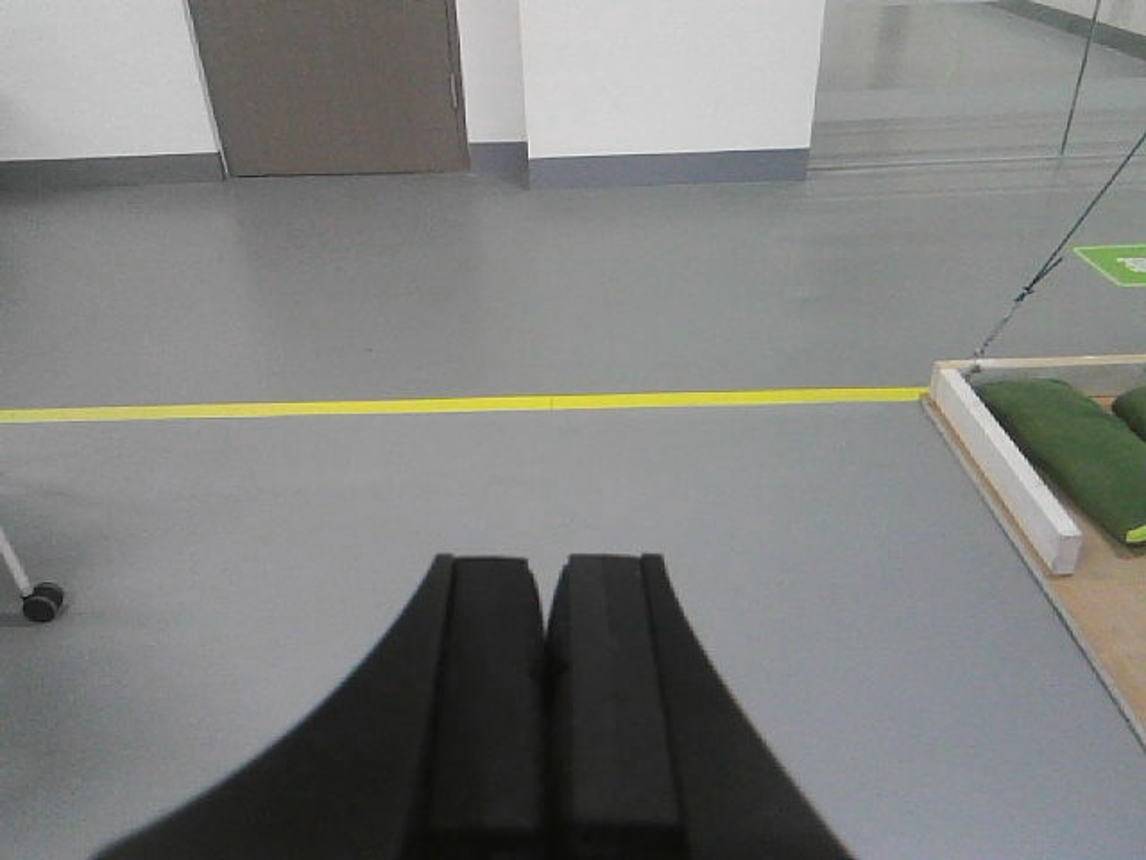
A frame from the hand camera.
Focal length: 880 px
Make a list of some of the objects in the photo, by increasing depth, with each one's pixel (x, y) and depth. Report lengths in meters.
wooden tray: [1096, 584], 1.303 m
black caster wheel: [47, 601], 1.354 m
green cushion: [1100, 463], 1.421 m
green cushion: [1130, 405], 1.615 m
green sign: [1125, 266], 2.285 m
brown door: [296, 86], 3.174 m

